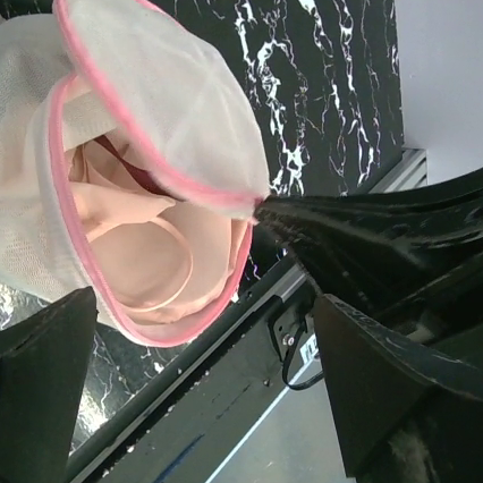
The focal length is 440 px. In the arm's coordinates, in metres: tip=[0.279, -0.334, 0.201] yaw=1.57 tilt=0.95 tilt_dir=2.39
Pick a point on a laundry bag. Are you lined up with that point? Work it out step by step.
Laundry bag: at (53, 200)
Spot straight below the gripper: (3, 222)
Offset right in the image: about -0.023 m (measured in the arm's xy plane; from this camera angle, the point appears right of the landing spot)
Offset up in the image: about 0.029 m
Image right, in the arm's axes = (cos(yaw), sin(yaw)) = (cos(1.57), sin(1.57)) = (0.001, 1.000)
Image up, in the arm's axes = (-sin(yaw), cos(yaw)) = (-1.000, 0.001)
Move = offset right * image right + offset up * image up = -0.023 * (0.001, 1.000) + 0.029 * (-1.000, 0.001) = (-0.029, -0.023) m
Goal = tip + move = (0.279, -0.334) + (-0.029, -0.023) = (0.250, -0.357) m
Distance to move = sqrt((-0.029)^2 + (-0.023)^2) = 0.037 m
Lined up (within 0.02 m)? 0.037 >= 0.02, so no
